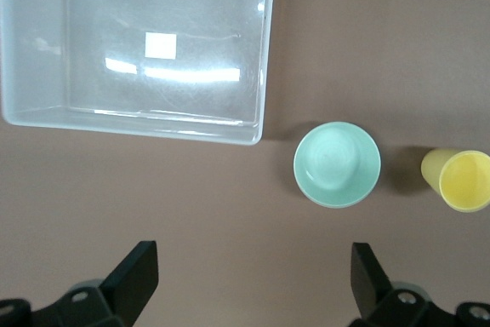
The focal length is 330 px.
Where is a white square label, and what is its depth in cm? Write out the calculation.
Location: (159, 43)
Edges: (146, 45), (175, 46)
Apparent span = √((175 - 146)² + (46 - 45)²) = 29 px
Actual span ≈ 4.4 cm
Depth = focal length × actual span / apparent span = 330 × 4.4 / 29 = 50.1 cm
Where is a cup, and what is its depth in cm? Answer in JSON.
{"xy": [464, 176], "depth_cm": 46.0}
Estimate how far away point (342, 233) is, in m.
0.515
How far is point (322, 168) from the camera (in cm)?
50.1
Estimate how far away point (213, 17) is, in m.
0.473
